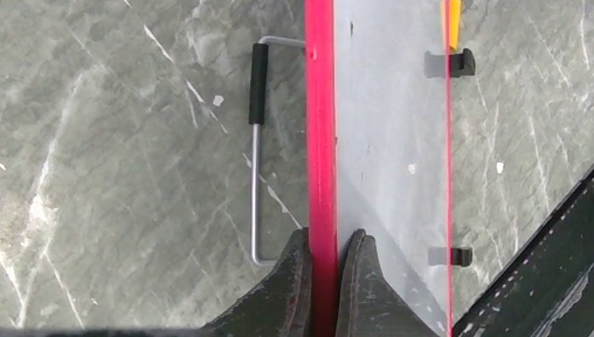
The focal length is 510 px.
(1) Relative to the camera, is the spot at pixel 153,261 nearer than the spot at pixel 495,293?
Solution: yes
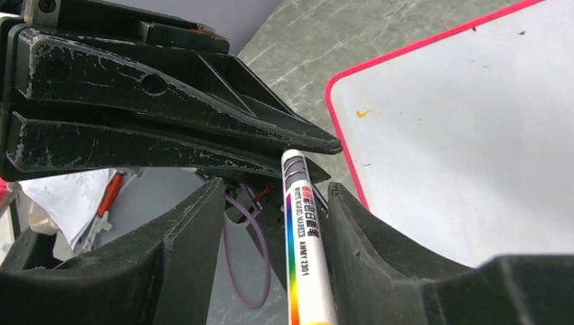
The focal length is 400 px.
(2) Relative to the camera, is the spot at pixel 471,44 nearer than the spot at pixel 248,262?
Solution: yes
